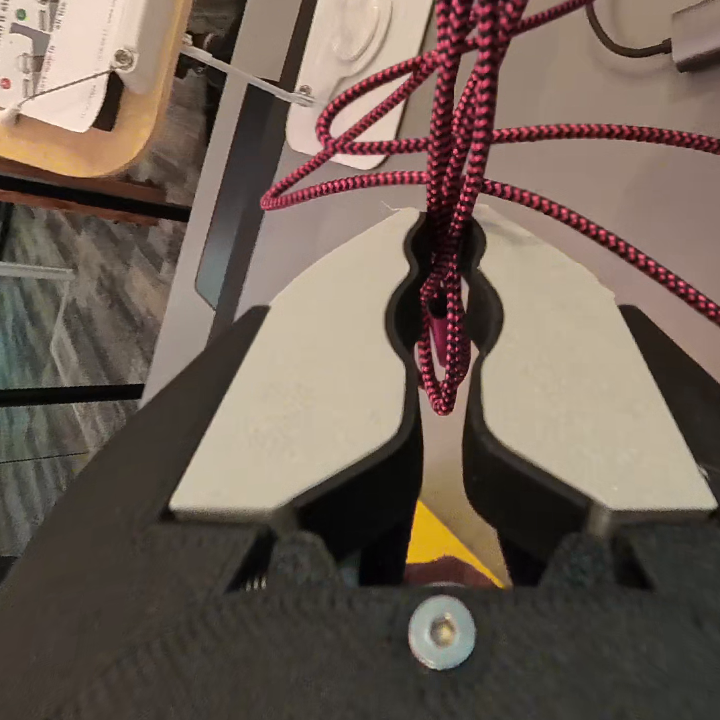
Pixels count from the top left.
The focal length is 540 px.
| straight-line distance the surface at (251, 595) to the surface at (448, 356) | 8.6cm |
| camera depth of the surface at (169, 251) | 268.5cm |
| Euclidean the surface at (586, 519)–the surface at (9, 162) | 285.9cm |
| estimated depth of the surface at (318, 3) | 46.6cm |
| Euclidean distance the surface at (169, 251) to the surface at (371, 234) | 276.7cm |
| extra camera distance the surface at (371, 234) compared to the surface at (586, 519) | 4.7cm |
